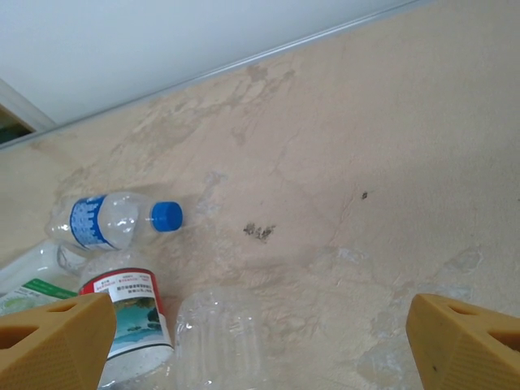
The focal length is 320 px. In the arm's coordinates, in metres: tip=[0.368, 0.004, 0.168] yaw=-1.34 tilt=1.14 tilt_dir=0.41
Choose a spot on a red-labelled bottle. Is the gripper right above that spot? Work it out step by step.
Red-labelled bottle: at (130, 324)
Spot straight below the gripper: (347, 375)
Offset right in the picture ~ -0.142 m
Offset up in the picture ~ 0.032 m
Picture right, in the arm's axes = (cos(yaw), sin(yaw)) = (cos(-1.34), sin(-1.34)) = (0.229, -0.973)
Picture up, in the arm's axes = (-sin(yaw), cos(yaw)) = (0.973, 0.229)
Move = offset right * picture right + offset up * picture up = -0.142 * (0.229, -0.973) + 0.032 * (0.973, 0.229) = (-0.001, 0.145) m
Target = tip + move = (0.368, 0.004) + (-0.001, 0.145) = (0.367, 0.149) m
Length of the move = sqrt((-0.001)**2 + 0.145**2) = 0.145 m
Lined up (within 0.02 m)? 0.145 >= 0.02, so no
